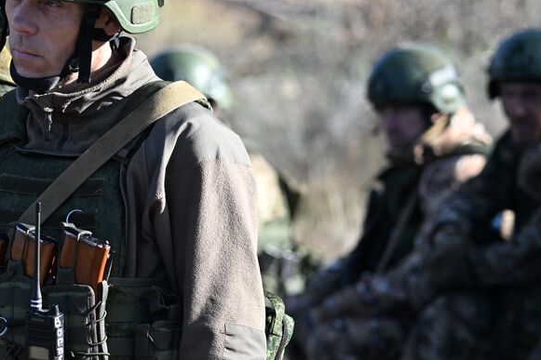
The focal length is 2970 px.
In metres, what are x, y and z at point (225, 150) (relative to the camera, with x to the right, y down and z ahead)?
(-0.09, -0.06, 5.93)

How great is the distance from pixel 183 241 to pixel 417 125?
7805 millimetres

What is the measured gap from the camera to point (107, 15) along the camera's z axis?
6168mm

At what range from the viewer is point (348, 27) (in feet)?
89.2

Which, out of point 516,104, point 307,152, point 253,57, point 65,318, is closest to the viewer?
point 65,318

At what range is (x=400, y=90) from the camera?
13.4m

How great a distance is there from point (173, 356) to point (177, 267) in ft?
0.66

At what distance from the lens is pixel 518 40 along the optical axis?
520 inches

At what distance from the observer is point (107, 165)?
237 inches

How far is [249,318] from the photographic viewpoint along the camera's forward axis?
5837 mm

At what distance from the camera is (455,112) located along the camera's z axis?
538 inches

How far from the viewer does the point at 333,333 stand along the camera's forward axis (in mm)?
13770

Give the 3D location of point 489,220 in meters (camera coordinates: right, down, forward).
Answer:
(0.97, 0.18, 13.22)

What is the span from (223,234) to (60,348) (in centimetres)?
39

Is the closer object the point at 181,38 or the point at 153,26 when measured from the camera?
the point at 153,26

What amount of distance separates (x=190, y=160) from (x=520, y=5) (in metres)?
18.7

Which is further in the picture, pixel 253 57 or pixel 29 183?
pixel 253 57

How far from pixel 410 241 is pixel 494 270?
1.05 meters

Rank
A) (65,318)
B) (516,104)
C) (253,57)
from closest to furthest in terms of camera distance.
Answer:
(65,318), (516,104), (253,57)

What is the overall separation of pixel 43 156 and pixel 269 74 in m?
20.2

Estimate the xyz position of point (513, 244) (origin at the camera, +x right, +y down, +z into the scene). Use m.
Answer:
(1.05, 0.28, 12.87)

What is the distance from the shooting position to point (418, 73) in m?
13.3

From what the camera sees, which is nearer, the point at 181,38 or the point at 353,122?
the point at 353,122
